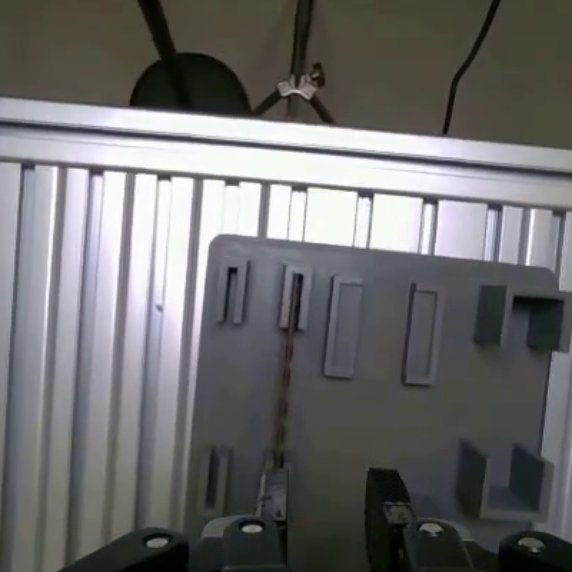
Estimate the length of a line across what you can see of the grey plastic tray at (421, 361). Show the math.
Physical size ≈ 20.7 cm
Edge pixels: (195, 411), (540, 447)
Apparent size = sqrt((540 - 195)^2 + (447 - 411)^2) = 347 px
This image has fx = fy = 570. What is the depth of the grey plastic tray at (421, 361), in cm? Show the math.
Depth = focal length * physical size / apparent size = 570 * 20.7 / 347 = 34.0 cm
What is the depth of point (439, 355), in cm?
33.2
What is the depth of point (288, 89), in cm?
80.9
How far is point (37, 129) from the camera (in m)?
0.33
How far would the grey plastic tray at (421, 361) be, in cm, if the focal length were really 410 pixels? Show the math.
Depth = focal length * physical size / apparent size = 410 * 20.7 / 347 = 24.5 cm
